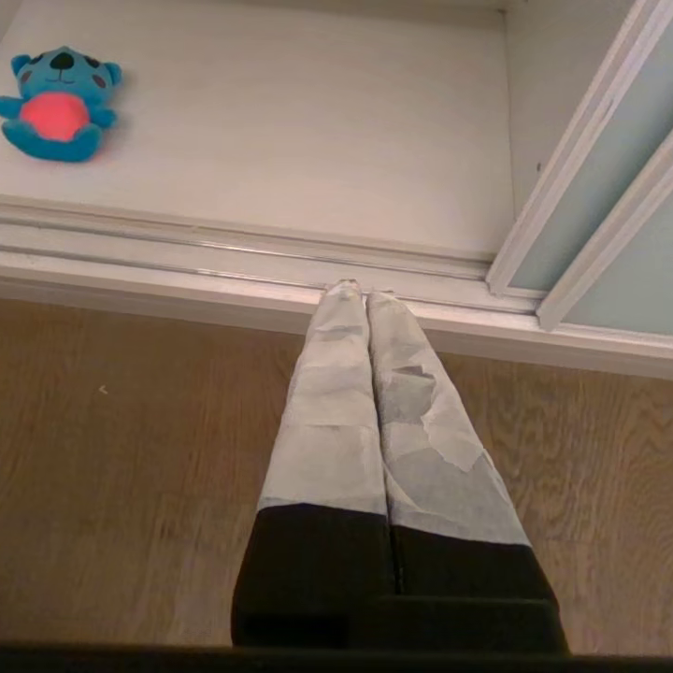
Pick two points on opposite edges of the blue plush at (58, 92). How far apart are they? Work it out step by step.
True size ≈ 14.4 cm
Opposite edges: (36, 156), (74, 50)
Size in the image = √((74 − 36)² + (156 − 50)²) = 113 px
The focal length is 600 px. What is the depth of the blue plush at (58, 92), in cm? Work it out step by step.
Distance from the camera = focal length × true size / size in the image = 600 × 14.4 / 113 = 76.5 cm
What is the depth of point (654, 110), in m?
0.462
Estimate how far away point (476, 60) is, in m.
0.883
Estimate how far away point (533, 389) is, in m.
0.746
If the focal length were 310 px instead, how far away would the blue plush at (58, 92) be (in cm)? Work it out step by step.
Distance from the camera = focal length × true size / size in the image = 310 × 14.4 / 113 = 39.5 cm
